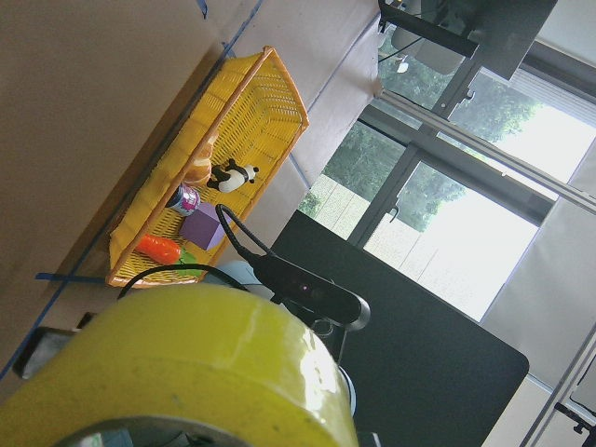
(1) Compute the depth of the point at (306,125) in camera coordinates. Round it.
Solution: 87cm
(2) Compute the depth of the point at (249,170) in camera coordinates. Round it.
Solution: 80cm
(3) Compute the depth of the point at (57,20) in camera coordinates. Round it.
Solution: 39cm
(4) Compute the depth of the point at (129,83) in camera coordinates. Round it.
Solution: 51cm
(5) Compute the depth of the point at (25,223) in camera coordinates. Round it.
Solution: 49cm
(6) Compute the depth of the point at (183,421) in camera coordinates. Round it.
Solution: 11cm
